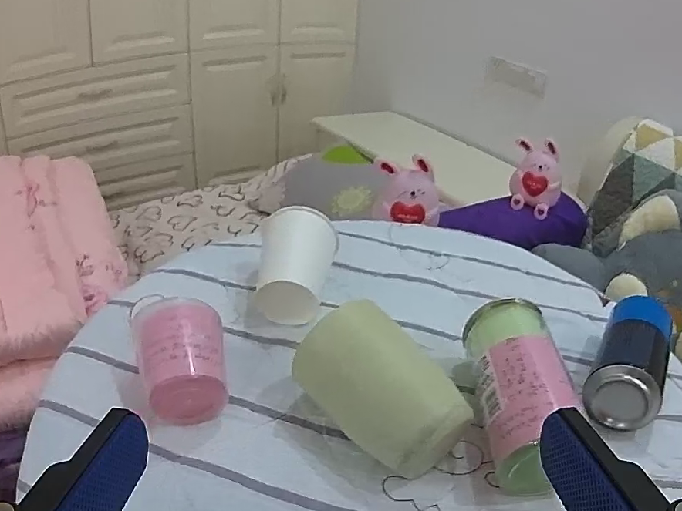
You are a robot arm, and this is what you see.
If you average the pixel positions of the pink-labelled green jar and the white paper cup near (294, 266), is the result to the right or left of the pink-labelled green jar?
left
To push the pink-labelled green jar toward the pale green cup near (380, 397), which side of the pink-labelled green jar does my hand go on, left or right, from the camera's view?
right
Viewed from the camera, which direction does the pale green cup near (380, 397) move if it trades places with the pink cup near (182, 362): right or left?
left
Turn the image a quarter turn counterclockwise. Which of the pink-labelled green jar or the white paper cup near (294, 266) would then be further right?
the pink-labelled green jar
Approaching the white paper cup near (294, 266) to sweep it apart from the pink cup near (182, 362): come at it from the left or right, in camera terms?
left
